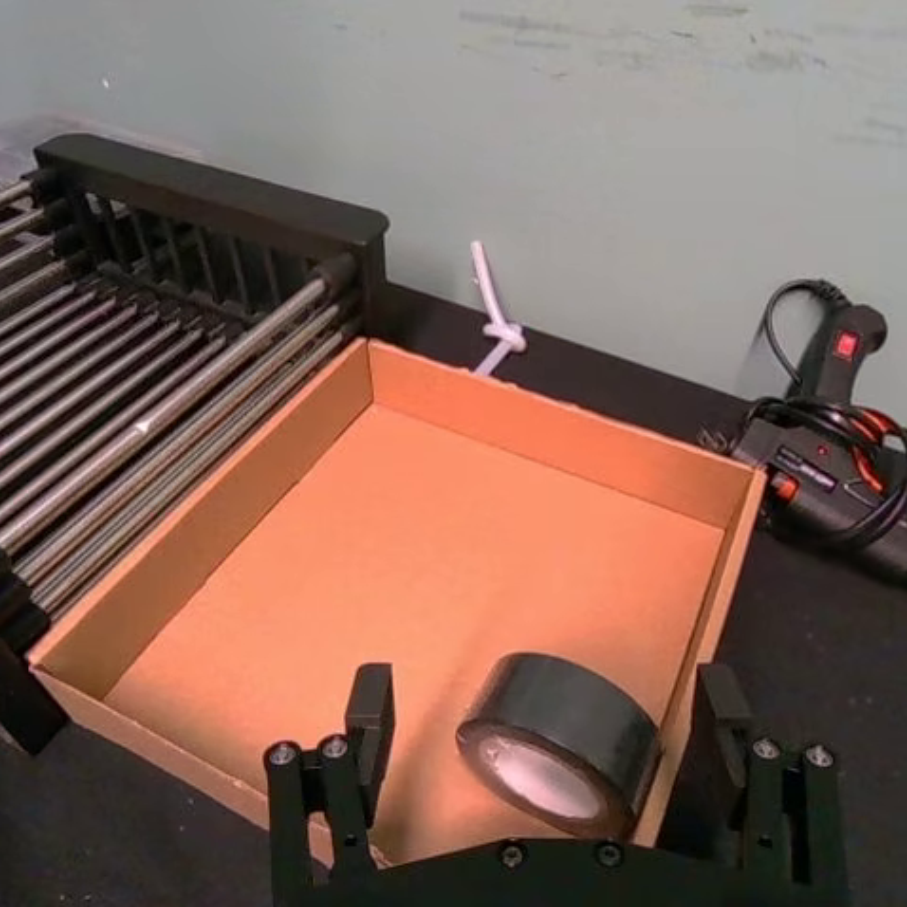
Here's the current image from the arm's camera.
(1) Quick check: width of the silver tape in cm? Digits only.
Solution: 5.4
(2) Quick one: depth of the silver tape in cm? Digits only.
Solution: 20.2
